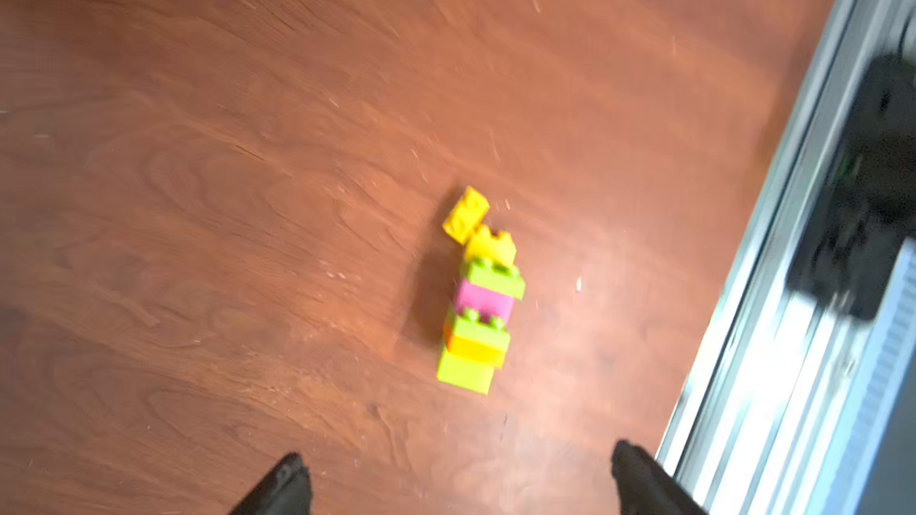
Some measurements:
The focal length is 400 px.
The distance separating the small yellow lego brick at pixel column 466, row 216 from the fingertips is twenty centimetres.
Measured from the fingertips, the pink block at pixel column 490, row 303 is sixteen centimetres away.
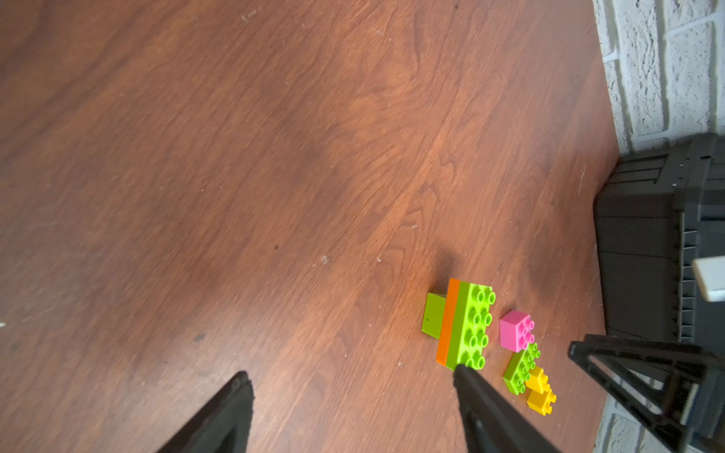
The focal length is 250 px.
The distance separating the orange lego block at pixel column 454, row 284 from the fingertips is fourteen centimetres.
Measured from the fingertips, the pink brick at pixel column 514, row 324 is twenty-six centimetres away.
